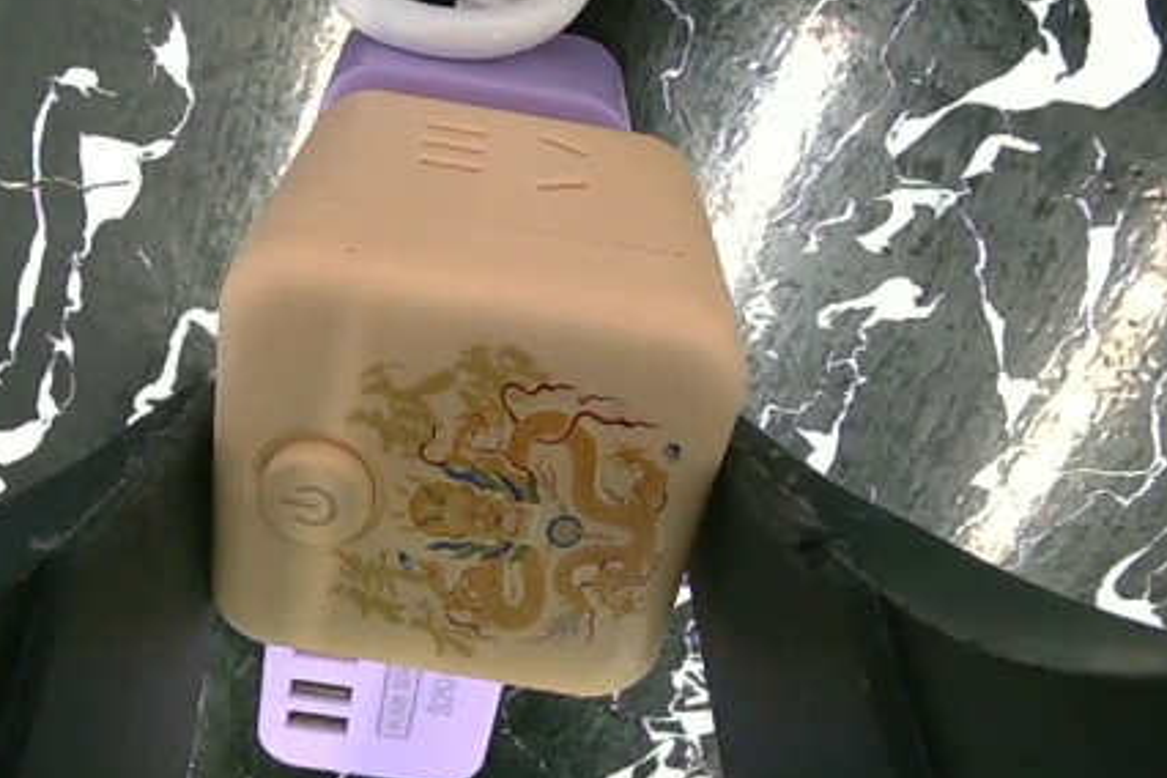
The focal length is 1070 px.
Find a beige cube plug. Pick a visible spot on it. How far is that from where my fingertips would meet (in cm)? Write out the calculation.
Where the fingertips would meet: at (461, 412), depth ≈ 14.9 cm
Beige cube plug: at (480, 360), depth ≈ 11.0 cm
Ahead = object depth − fingertip depth = 11.0 − 14.9 = -3.9 cm
Right of the fingertips ≈ 0.2 cm
Down from the fingertips ≈ -1.0 cm
Total distance = √(ahead² + right² + down²) = √((-3.9)² + 0.2² + (-1.0)²) = 4.0 cm
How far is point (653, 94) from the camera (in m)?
0.20
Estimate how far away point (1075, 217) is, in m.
0.20
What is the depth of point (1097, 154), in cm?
19.9
